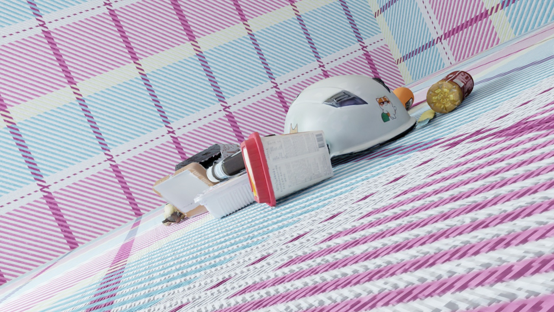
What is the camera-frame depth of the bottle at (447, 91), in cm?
75.4
